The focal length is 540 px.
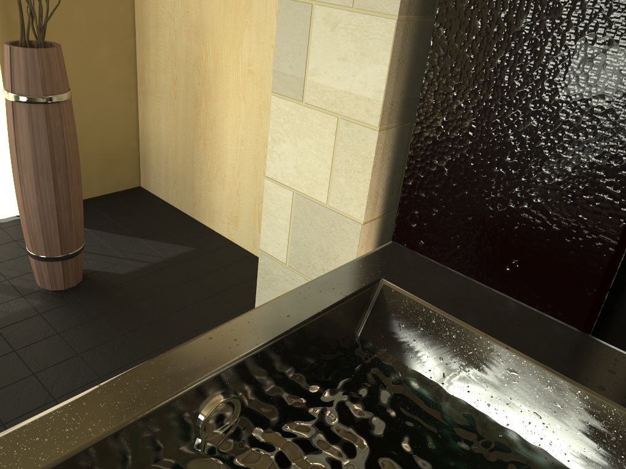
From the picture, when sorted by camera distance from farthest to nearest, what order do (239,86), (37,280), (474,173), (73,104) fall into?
1. (73,104)
2. (239,86)
3. (37,280)
4. (474,173)

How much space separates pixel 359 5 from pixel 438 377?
103 cm

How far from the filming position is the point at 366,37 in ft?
5.05

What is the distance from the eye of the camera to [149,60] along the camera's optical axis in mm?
2871

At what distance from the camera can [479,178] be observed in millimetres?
1437

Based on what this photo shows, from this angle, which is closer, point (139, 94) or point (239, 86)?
point (239, 86)

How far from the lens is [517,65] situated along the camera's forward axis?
1294mm

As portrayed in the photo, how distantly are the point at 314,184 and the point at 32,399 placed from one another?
3.74 ft

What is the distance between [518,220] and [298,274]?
0.87 meters

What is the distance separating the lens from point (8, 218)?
2.75 m

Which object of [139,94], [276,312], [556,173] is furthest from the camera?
[139,94]

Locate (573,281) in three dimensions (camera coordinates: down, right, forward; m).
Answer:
(0.14, 0.64, 1.34)

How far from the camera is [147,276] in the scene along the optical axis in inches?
95.2

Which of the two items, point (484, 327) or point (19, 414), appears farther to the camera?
point (19, 414)

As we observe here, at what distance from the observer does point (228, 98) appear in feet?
8.25

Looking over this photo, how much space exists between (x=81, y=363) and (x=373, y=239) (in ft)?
3.63

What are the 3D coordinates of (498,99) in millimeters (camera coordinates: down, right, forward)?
(-316, 461, 1347)

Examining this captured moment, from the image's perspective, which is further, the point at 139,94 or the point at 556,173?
the point at 139,94

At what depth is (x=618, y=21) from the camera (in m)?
1.13

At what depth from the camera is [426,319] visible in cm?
110

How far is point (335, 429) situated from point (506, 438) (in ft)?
1.00

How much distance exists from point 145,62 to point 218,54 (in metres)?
0.63

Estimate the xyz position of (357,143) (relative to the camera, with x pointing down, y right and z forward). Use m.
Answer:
(-0.25, 0.14, 1.66)
